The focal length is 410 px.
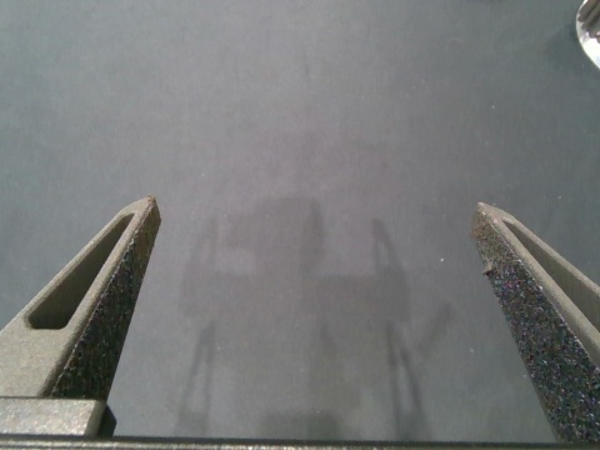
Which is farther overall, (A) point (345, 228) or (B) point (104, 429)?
(A) point (345, 228)

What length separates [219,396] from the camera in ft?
0.706

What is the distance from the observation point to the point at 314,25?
1.079 ft

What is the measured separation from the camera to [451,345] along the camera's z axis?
230 mm

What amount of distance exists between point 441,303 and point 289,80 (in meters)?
0.190

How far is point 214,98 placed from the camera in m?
0.296

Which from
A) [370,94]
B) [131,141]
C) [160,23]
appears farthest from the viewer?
[160,23]

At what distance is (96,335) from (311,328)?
0.534 ft

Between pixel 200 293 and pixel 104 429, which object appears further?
pixel 200 293

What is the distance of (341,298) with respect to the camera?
0.239 meters

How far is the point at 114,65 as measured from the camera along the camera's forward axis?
0.306m

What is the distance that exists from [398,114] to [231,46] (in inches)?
5.52

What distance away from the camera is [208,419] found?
210mm

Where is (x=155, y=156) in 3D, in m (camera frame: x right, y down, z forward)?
(-0.100, -0.047, 0.274)

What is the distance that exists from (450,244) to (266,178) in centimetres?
12.4

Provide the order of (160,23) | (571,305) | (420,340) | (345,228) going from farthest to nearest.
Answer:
(160,23) > (345,228) > (420,340) > (571,305)

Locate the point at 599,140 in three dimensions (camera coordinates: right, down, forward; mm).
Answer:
(208, -59, 290)

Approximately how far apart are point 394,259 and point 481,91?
153 mm

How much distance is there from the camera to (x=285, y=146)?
28.0 centimetres

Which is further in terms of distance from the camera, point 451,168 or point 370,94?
point 370,94

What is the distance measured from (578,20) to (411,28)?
0.423 feet

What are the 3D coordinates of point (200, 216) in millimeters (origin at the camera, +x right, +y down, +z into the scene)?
(-64, -5, 258)

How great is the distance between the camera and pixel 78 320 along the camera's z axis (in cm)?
7.5
